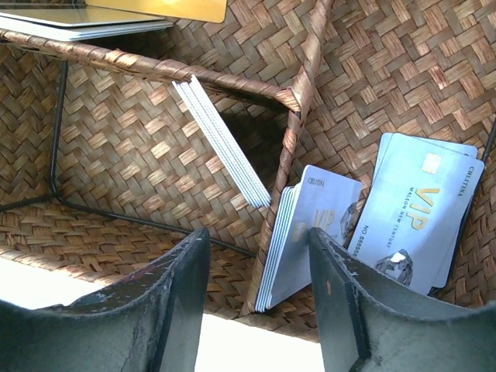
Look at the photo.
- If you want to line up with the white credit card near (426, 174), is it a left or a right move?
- In the photo, the white credit card near (426, 174) is found to the right of the gripper.
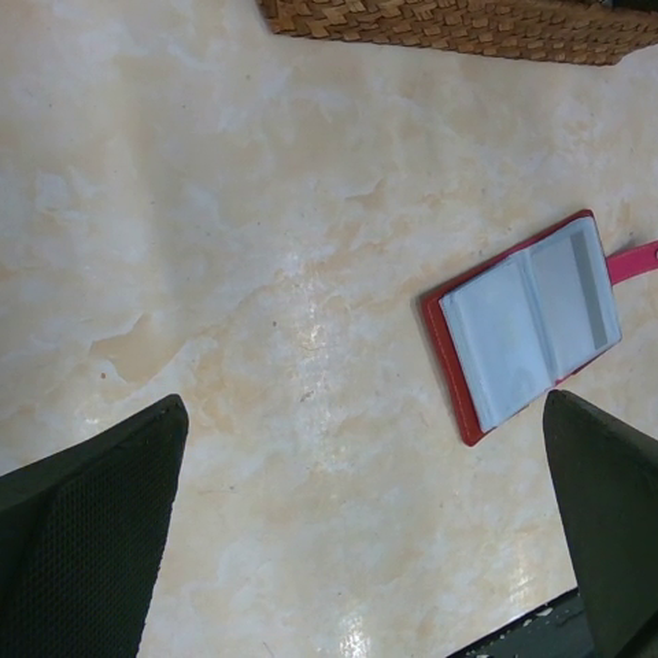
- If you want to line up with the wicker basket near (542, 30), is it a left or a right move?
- In the photo, the wicker basket near (542, 30) is found to the right of the gripper.
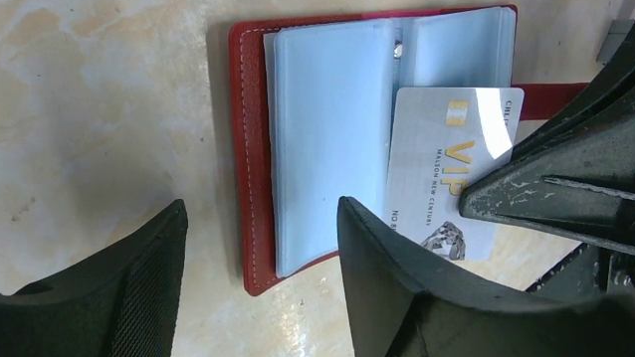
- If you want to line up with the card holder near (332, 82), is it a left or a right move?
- In the photo, the card holder near (332, 82) is found to the right of the gripper.
